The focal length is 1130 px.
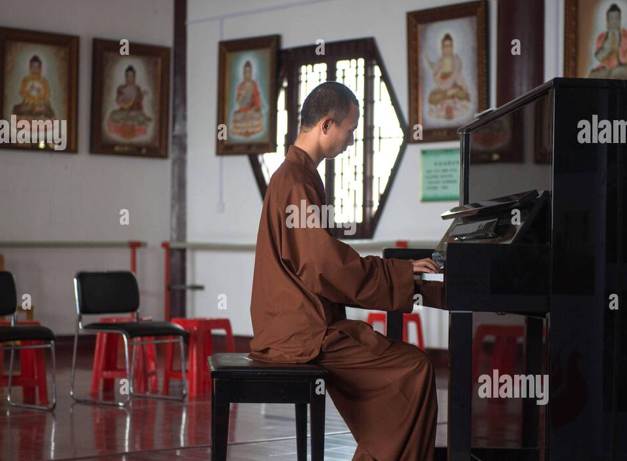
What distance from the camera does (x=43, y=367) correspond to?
22.0ft

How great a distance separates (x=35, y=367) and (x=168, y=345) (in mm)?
869

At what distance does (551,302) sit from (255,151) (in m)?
6.53

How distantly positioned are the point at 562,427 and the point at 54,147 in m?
6.92

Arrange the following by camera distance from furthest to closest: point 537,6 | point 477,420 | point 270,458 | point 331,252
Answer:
point 537,6, point 477,420, point 270,458, point 331,252

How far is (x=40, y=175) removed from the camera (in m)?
9.34

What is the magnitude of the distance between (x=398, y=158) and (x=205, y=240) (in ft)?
6.95

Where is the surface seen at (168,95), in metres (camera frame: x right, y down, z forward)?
(-1.28, -1.20, 10.03)

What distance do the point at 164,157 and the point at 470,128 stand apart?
603 cm

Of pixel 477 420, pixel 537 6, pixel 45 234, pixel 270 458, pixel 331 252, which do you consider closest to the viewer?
pixel 331 252

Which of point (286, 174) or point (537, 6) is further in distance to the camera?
point (537, 6)

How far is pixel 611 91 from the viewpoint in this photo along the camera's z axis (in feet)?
10.7

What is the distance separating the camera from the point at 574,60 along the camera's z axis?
771cm

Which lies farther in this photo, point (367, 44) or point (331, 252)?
point (367, 44)

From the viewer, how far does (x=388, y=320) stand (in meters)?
4.18

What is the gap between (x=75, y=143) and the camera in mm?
9487

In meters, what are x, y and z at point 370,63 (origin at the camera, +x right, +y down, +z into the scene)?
(0.45, -1.31, 8.89)

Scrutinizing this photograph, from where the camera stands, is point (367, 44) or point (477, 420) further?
point (367, 44)

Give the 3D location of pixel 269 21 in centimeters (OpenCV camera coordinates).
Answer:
(-37, -176, 953)

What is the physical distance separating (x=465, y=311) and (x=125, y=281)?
428 cm

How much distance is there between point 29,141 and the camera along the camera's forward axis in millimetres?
9271

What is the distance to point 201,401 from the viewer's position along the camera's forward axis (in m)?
6.67

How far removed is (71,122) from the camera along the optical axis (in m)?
9.43
